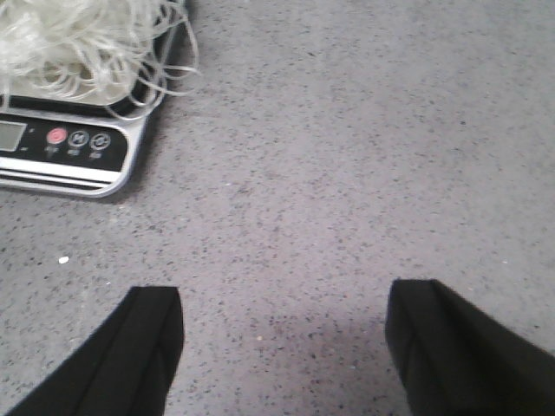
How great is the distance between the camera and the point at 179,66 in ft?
1.110

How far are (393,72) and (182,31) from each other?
0.175m

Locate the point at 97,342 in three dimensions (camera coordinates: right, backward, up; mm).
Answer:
(-40, -98, -33)

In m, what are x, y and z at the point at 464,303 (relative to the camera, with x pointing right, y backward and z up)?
(0.040, -0.091, -0.022)

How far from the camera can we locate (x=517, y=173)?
0.982 ft

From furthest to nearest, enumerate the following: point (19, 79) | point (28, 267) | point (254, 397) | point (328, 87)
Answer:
point (328, 87), point (19, 79), point (28, 267), point (254, 397)

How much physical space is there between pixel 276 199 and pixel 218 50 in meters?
0.142

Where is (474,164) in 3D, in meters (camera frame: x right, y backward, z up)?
(0.141, -0.302, 0.024)

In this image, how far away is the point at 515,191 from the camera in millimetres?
293

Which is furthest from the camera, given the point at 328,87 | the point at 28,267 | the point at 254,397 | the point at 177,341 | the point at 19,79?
the point at 328,87

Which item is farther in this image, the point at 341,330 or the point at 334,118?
the point at 334,118

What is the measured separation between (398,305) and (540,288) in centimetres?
21.2

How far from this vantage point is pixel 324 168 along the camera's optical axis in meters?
0.299

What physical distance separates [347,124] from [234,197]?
10.2 centimetres

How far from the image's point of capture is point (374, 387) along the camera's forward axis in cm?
23.6

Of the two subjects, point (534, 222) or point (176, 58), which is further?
point (176, 58)

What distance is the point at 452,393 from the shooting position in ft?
0.237

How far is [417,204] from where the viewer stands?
0.287 meters

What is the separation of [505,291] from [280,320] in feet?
0.452

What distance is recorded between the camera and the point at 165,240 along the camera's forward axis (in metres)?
0.273

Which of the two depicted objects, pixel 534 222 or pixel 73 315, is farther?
pixel 534 222

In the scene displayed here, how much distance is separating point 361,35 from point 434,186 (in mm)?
148

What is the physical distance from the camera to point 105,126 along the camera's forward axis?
28.5 cm
